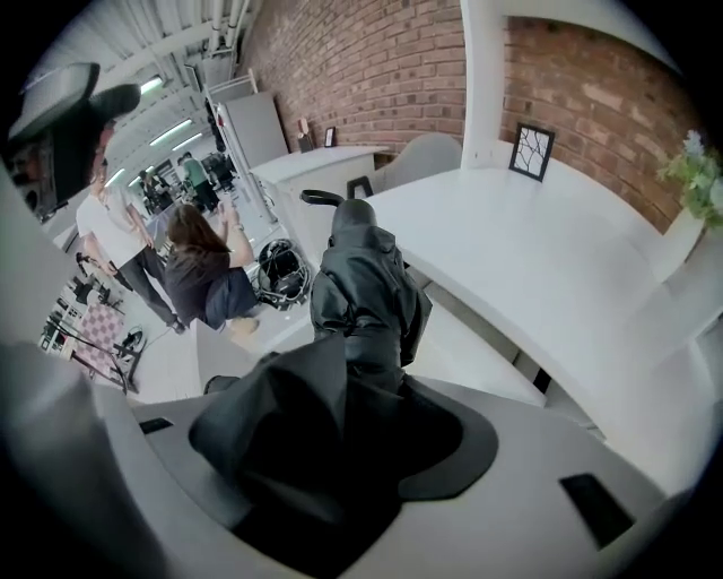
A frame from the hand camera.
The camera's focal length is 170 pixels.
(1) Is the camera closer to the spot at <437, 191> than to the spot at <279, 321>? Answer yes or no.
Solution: Yes
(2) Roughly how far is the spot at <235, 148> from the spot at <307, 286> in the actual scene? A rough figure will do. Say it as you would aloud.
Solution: One hundred seventy-eight centimetres
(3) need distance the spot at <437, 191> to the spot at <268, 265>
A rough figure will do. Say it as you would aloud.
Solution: One hundred twenty-two centimetres
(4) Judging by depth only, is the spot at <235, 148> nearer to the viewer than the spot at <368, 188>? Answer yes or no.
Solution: No
